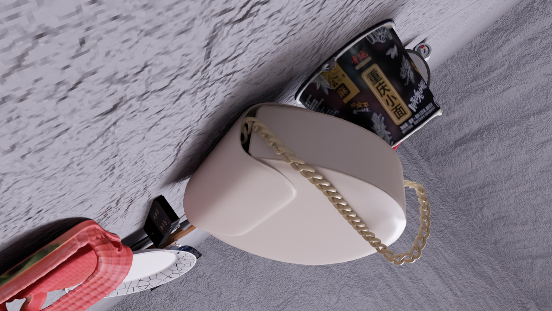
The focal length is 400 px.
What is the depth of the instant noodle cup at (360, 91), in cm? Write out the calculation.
Edge pixels: (296, 101), (394, 23)
Real span ≈ 14.2 cm
Apparent span = √((394 − 296)² + (101 − 23)²) = 125 px
Depth = focal length × real span / apparent span = 400 × 14.2 / 125 = 45.4 cm
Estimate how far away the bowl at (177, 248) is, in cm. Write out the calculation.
Edge pixels: (150, 289), (201, 253)
Real span ≈ 12.0 cm
Apparent span = √((201 − 150)² + (289 − 253)²) = 62 px
Depth = focal length × real span / apparent span = 400 × 12.0 / 62 = 77.4 cm
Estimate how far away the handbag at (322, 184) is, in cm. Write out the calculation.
Edge pixels: (193, 173), (428, 237)
Real span ≈ 25.5 cm
Apparent span = √((428 − 193)² + (237 − 173)²) = 244 px
Depth = focal length × real span / apparent span = 400 × 25.5 / 244 = 41.8 cm
